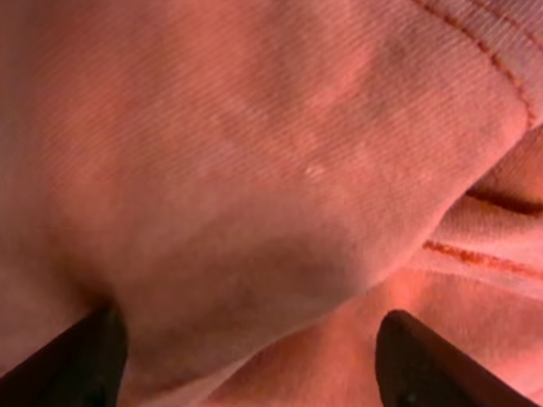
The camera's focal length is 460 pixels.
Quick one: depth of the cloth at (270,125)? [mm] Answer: About 75 millimeters
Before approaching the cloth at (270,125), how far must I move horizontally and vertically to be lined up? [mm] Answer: 4 millimeters to the right, 46 millimeters up
